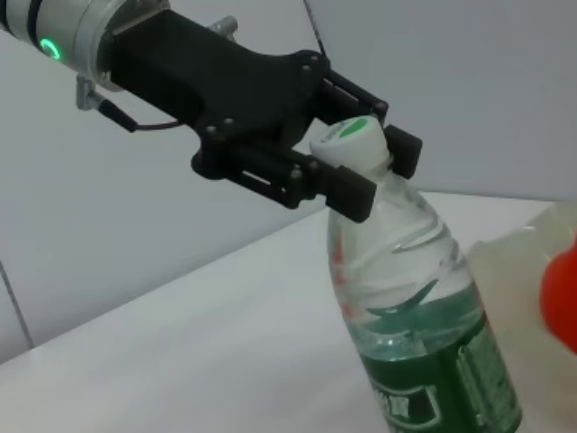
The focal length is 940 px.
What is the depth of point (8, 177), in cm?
94.5
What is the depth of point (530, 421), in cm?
48.7
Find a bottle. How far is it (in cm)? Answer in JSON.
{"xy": [421, 321], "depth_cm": 41.2}
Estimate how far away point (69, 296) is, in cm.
96.0
